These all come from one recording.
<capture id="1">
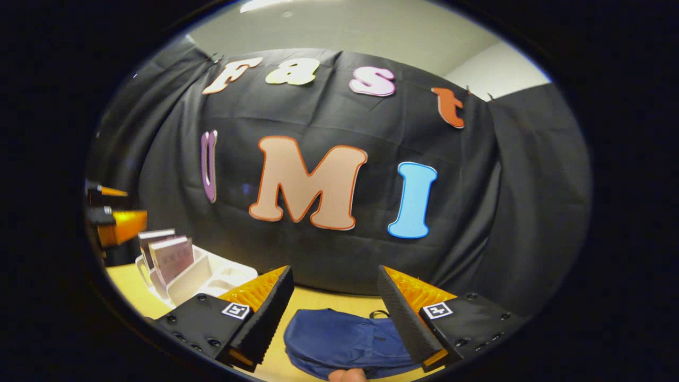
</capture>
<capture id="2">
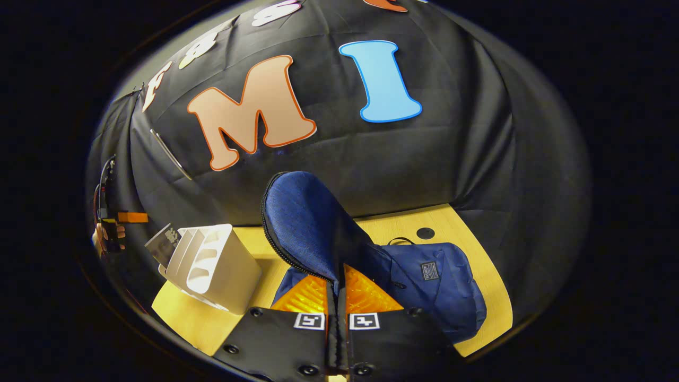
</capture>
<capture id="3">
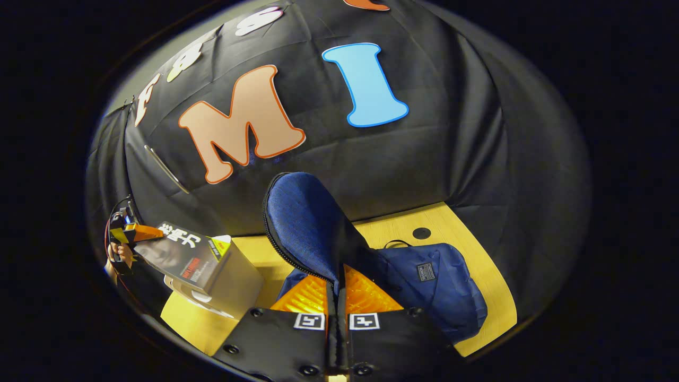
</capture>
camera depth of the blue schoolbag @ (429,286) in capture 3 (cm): 24.5
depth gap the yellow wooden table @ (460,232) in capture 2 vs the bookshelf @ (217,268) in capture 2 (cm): 14.1
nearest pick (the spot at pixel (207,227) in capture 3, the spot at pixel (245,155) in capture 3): spot at pixel (245,155) in capture 3
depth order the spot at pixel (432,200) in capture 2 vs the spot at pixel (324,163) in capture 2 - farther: spot at pixel (432,200) in capture 2
